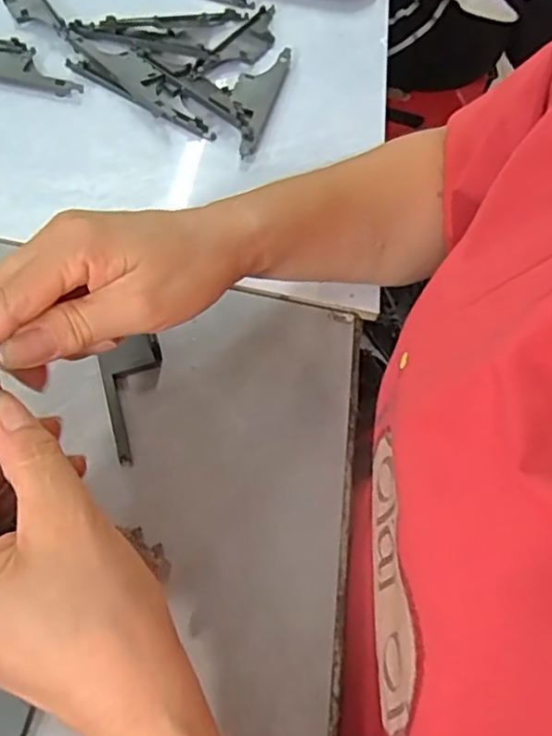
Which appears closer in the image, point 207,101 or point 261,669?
point 261,669

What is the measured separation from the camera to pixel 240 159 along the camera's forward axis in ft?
1.48

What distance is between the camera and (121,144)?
444 mm

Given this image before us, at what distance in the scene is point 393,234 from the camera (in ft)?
1.20

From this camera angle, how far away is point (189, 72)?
488 millimetres

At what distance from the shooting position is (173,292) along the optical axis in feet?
0.87

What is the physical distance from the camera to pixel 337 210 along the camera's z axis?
1.098 feet

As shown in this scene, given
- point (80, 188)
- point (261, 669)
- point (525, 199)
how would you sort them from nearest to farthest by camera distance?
point (525, 199), point (261, 669), point (80, 188)

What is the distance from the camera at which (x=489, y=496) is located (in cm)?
21.0

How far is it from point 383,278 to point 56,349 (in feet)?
0.69

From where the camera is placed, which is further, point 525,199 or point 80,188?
point 80,188

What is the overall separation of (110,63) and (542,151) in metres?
0.35

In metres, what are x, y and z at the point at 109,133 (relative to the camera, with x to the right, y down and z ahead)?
(-0.120, -0.169, 0.447)

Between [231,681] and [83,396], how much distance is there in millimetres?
150

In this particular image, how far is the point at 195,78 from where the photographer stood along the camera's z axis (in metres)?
0.49

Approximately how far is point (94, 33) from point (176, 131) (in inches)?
5.12

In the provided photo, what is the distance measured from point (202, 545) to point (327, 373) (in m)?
0.12

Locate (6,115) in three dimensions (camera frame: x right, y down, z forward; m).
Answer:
(-0.197, -0.185, 0.442)

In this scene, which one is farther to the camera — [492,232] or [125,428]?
[125,428]

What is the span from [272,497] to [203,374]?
7.7cm

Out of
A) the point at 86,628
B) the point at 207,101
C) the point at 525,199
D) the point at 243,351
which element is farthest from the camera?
the point at 207,101

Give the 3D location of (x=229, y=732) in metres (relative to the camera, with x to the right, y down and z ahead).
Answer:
(-0.020, 0.142, 0.271)

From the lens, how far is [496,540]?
0.671 feet
